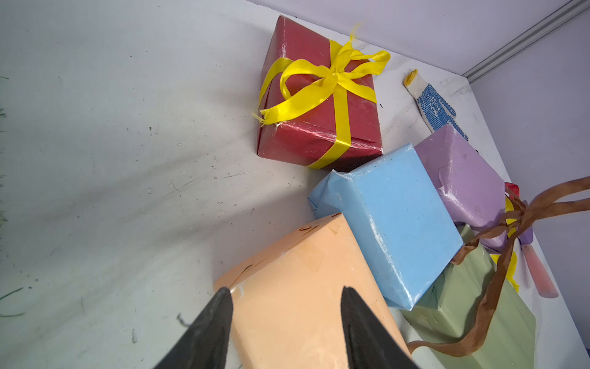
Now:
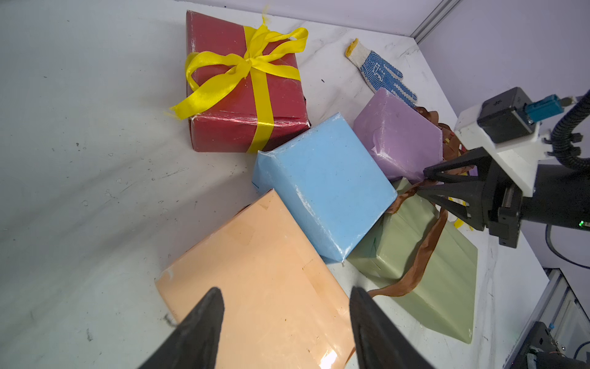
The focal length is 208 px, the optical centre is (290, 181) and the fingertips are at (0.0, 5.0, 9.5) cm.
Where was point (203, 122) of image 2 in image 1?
[285, 130]
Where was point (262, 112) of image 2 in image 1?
[340, 130]
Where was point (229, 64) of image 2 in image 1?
[319, 75]
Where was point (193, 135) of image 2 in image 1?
[265, 140]
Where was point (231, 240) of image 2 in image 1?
[301, 263]
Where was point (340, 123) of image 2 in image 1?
[412, 155]
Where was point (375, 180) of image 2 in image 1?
[443, 223]
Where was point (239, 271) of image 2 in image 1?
[306, 301]
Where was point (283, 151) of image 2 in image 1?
[360, 175]
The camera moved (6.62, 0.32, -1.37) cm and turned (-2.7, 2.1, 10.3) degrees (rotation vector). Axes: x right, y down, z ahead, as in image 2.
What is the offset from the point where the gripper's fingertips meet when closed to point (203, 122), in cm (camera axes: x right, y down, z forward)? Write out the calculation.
Same point in image 1: (285, 130)
Lens distortion: small
With the camera's turn undone = (285, 130) rotated by (2.7, -2.1, -10.3) degrees = (267, 122)
Parallax in x = 267 − 203 = 64 px
Pixels from centre = 267 − 290 = -23 px
Depth = (focal length × move right − pixels from centre × move ahead) ÷ parallax = (208 × 6.62 − (-23) × (-1.37)) ÷ 64 = (1376.96 − 31.51) ÷ 64 = 1345.45 ÷ 64 = 21.0 cm
Right of the camera ≈ -8.8 cm
Down from the camera ≈ -5.6 cm
From the fingertips = (right, down, depth) − fingertips = (-8.8, -5.6, 21.0) − (0.0, 5.0, 9.5) = (-8.8, -10.6, 11.5) cm
Would the fingertips close on that exact spot? no
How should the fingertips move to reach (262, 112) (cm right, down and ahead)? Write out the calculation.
Same point in image 1: (340, 130)
Lens distortion: small
With the camera's turn undone = (340, 130) rotated by (2.7, -2.1, -10.3) degrees = (322, 112)
Parallax in x = 322 − 262 = 60 px
Pixels from centre = 322 − 290 = 32 px
Depth = (focal length × move right − pixels from centre × move ahead) ÷ parallax = (208 × 6.62 − 32 × (-1.37)) ÷ 60 = (1376.96 − (-43.84)) ÷ 60 = 1420.8 ÷ 60 = 23.7 cm
Right of the camera ≈ -3.2 cm
Down from the camera ≈ -7.4 cm
From the fingertips = (right, down, depth) − fingertips = (-3.2, -7.4, 23.7) − (0.0, 5.0, 9.5) = (-3.2, -12.4, 14.2) cm
Would the fingertips close on that exact spot? no
